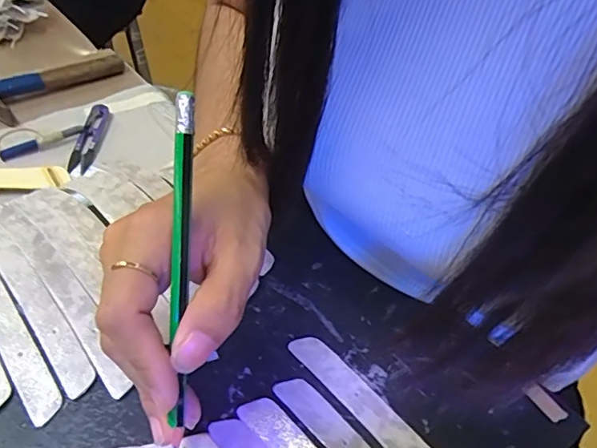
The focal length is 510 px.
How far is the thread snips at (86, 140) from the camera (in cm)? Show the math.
Opposite edges: (104, 104), (74, 177)
True size: about 7.6 cm
Apparent size = sqrt((104 - 74)^2 + (177 - 104)^2) = 79 px
Distance = focal length * true size / apparent size = 510 * 7.6 / 79 = 49.1 cm
